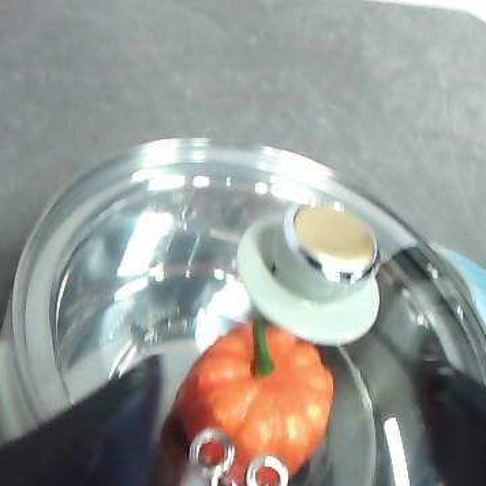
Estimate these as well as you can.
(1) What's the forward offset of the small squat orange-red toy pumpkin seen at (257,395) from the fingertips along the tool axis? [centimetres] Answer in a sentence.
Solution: The along-axis distance from the fingertips to the small squat orange-red toy pumpkin seen at (257,395) works out to 14.6 centimetres.
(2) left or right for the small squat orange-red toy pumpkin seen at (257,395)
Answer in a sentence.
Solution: To line up with the small squat orange-red toy pumpkin seen at (257,395), the gripper must shift left.
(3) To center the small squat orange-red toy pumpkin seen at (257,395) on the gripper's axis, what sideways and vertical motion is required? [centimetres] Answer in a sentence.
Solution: The alignment correction needed for the small squat orange-red toy pumpkin seen at (257,395) in the gripper's frame is 1.7 centimetres left and 10.4 centimetres down.
